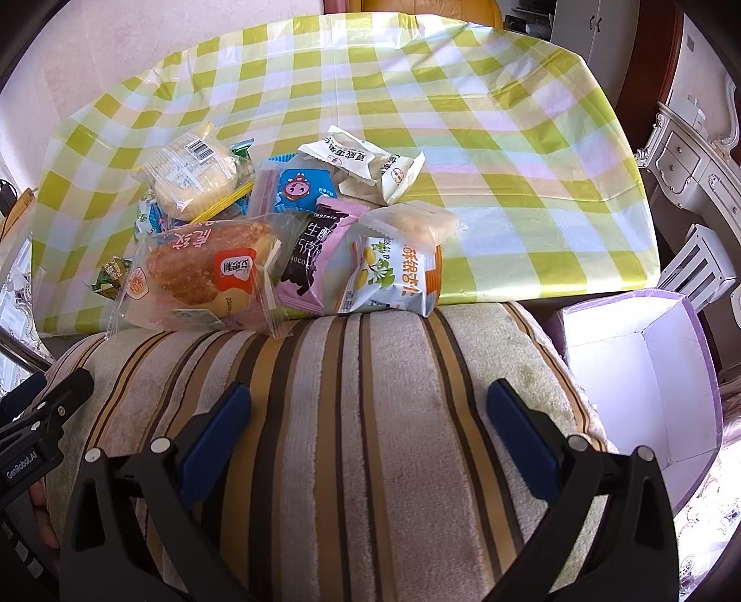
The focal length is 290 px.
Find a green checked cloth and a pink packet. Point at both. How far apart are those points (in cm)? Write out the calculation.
Green checked cloth: pixel (523, 143), depth: about 30.0 cm
Pink packet: pixel (299, 289), depth: about 17.9 cm
Gap in the image plane: about 32.9 cm
Depth gap = 30.0 - 17.9 = 12.1 cm
Total distance = sqrt(gap in the image plane^2 + depth gap^2) = sqrt(32.9^2 + 12.1^2) = 35.1 cm
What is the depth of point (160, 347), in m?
0.134
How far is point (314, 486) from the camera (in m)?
0.079
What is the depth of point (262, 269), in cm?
15.0
